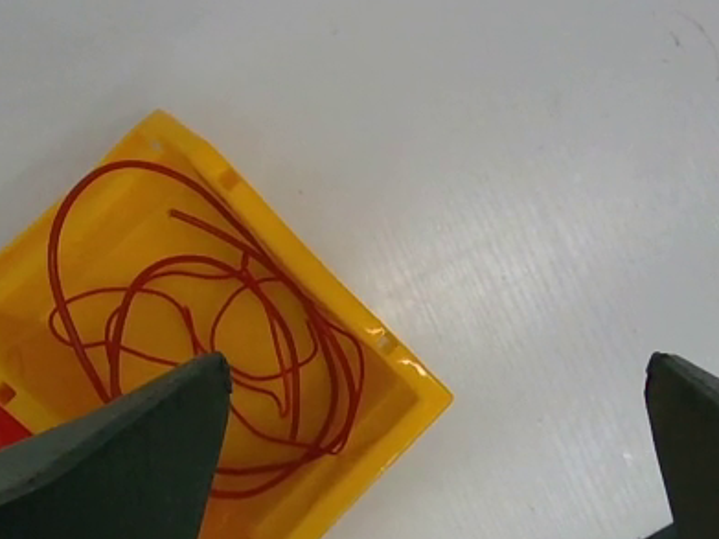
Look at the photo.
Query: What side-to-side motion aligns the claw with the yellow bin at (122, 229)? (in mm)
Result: Roughly 146 mm to the left.
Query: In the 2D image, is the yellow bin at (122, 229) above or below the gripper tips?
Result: The yellow bin at (122, 229) appears above the gripper tips in the 2D image.
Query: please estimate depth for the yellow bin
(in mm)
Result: The yellow bin sits about 334 mm away.
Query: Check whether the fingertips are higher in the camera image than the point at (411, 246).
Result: No.
